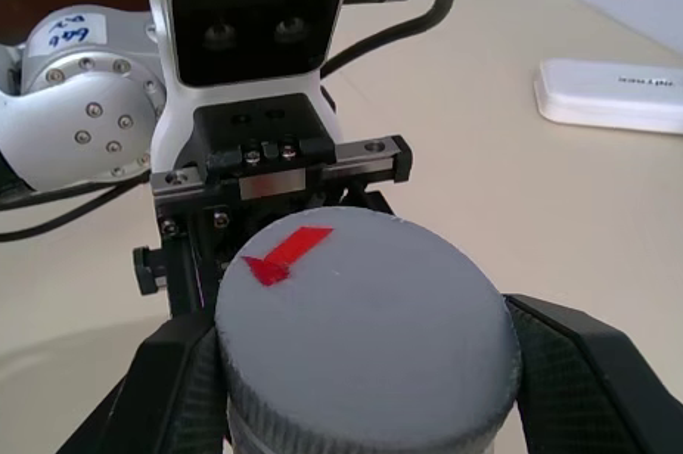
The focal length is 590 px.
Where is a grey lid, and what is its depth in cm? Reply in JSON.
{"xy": [372, 363], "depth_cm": 8.4}
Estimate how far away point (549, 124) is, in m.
0.559
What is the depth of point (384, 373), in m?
0.082
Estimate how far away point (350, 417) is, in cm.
7.7
